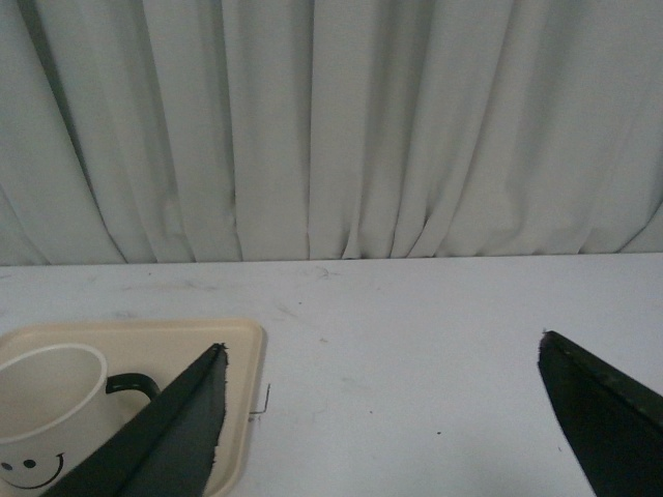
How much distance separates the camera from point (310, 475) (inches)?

Roughly 13.6 inches.

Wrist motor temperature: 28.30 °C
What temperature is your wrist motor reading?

28.30 °C

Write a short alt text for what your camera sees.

A white mug with a smiley face and a dark handle is at the left of a white table, with a pale curtain behind.

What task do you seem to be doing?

I may be about to pick up or have just put down something on the table, but this one view doesn't make the task clear.

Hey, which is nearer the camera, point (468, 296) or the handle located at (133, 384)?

The handle located at (133, 384).

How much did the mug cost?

I can't tell the mug's price from a photo.

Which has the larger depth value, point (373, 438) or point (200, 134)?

Point (200, 134).

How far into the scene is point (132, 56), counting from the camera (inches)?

Roughly 18.0 inches.

